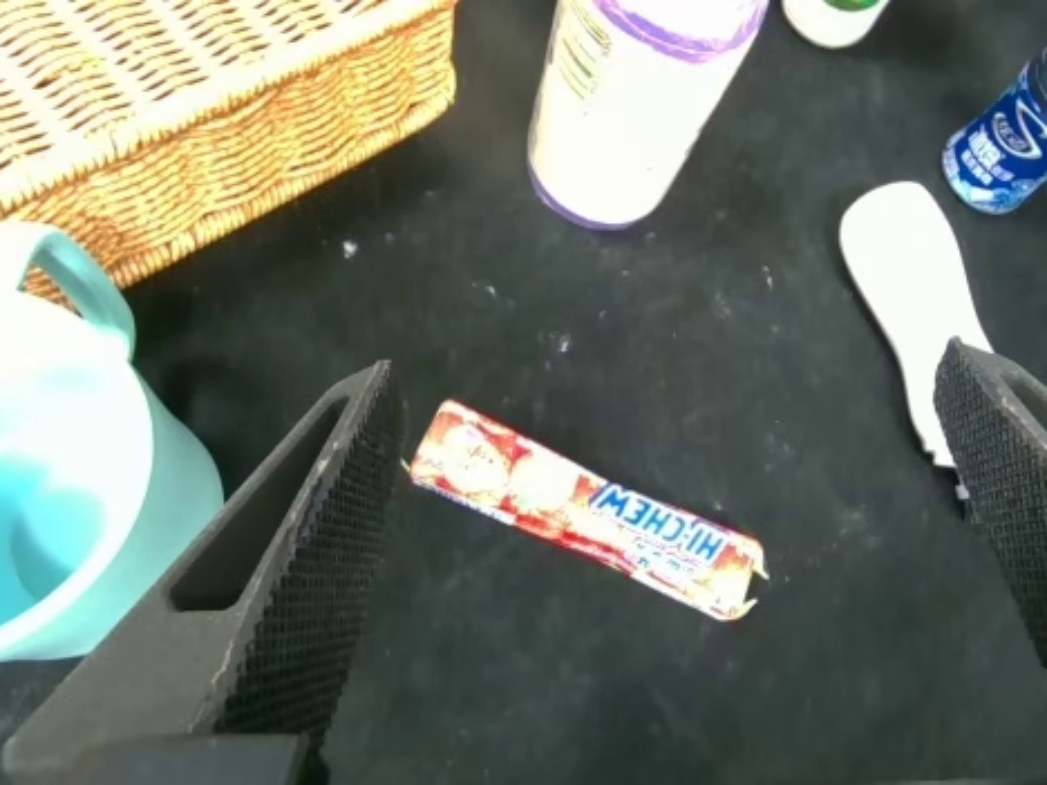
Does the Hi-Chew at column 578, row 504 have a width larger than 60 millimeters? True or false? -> false
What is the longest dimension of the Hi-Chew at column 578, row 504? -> 126 millimeters.
